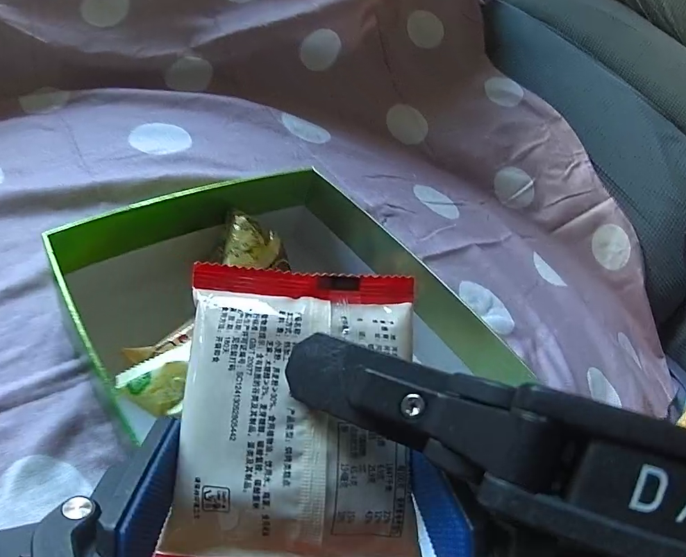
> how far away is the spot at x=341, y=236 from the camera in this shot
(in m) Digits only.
0.315
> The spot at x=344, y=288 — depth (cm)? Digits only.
13.3
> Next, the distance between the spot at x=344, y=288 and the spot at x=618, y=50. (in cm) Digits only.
87.7
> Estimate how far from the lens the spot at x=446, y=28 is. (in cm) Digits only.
63.2
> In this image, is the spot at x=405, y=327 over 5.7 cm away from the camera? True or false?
True
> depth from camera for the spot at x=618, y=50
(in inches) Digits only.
24.7
